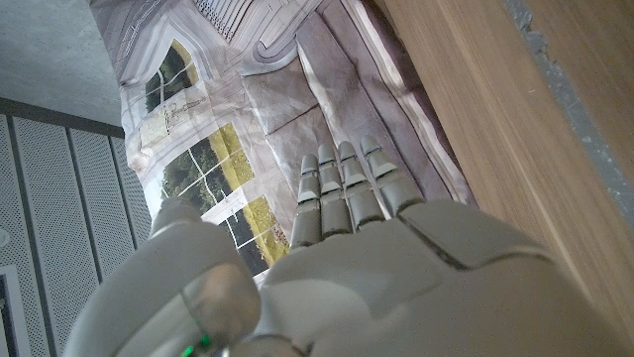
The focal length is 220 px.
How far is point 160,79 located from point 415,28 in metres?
0.729

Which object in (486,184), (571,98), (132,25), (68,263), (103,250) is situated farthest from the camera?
(103,250)

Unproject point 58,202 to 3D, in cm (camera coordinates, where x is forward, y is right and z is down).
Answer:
(105.8, -120.6, 8.3)

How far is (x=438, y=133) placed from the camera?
0.473 m

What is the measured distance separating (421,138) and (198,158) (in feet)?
1.726

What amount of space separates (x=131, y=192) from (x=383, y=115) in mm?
1559

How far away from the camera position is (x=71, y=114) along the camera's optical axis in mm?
1224

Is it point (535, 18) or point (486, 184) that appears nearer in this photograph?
point (535, 18)

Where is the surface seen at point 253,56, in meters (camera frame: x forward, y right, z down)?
(0.610, -0.163, -0.323)

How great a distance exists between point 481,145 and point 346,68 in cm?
33.8

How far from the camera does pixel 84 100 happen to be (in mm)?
1181

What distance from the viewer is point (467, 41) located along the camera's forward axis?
0.928ft

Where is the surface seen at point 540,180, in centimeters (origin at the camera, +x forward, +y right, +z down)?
(25.2, 25.9, -0.3)

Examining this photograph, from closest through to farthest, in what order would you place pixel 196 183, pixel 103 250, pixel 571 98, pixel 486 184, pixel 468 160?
pixel 571 98
pixel 486 184
pixel 468 160
pixel 196 183
pixel 103 250

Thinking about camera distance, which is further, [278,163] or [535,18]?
[278,163]

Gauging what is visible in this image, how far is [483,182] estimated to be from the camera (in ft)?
1.237

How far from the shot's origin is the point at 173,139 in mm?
566

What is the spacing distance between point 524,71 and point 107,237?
1665mm

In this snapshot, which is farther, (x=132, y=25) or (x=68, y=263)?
(x=68, y=263)

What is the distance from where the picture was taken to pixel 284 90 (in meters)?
0.560

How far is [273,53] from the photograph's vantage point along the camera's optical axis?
1.932 ft

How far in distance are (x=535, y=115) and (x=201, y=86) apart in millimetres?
692

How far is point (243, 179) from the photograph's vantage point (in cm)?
52.0
